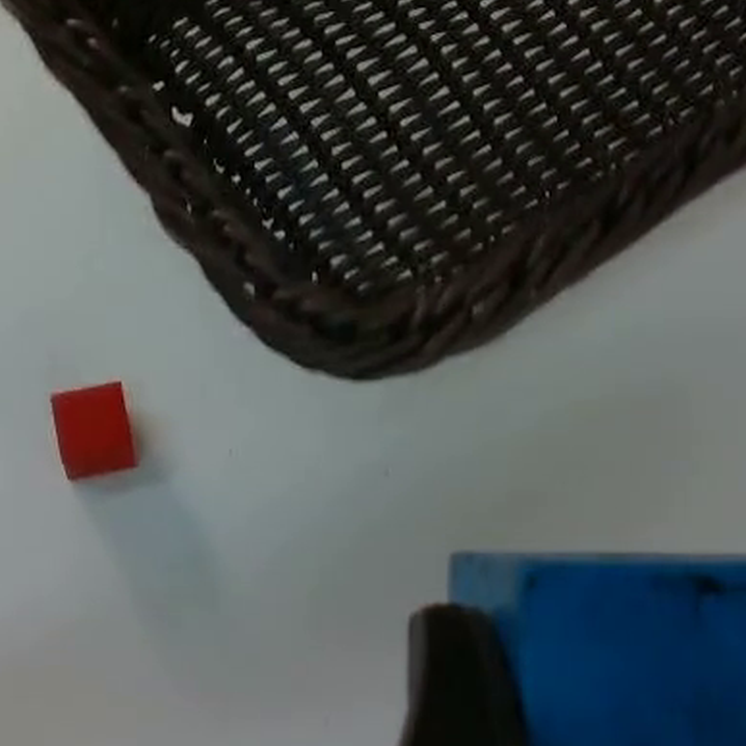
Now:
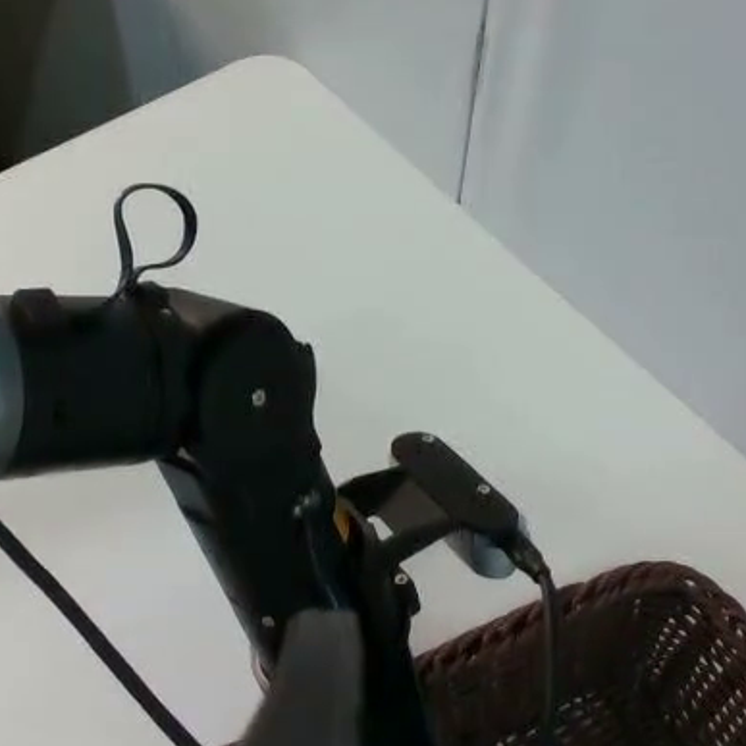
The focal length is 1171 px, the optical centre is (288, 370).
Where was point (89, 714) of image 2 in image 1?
[103, 267]
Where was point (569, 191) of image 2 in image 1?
out of view
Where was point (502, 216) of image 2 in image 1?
out of view
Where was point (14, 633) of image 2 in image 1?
[18, 180]
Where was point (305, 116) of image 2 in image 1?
out of view
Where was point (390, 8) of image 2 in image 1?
out of view
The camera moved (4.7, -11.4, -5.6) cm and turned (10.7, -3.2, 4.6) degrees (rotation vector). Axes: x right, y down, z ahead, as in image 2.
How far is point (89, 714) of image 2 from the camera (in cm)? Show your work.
In image 1: (103, 267)
Lens distortion: small
With the camera's turn undone = (103, 267) rotated by (-10.7, 3.2, -4.6) degrees = (170, 499)
Disparity in y = 499 - 714 = -215 px
Pixels from centre = 499 - 370 = 129 px
Depth = (focal length * move down - pixels from centre * move ahead) / disparity = (1171 * (-11.4) - 129 * (-5.6)) / (-215) = (-13349.4 - (-722.4)) / (-215) = -12627 / (-215) = 58.7 cm
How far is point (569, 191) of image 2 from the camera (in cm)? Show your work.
In image 1: out of view, so can't triangulate
Estimated depth: about 67.7 cm
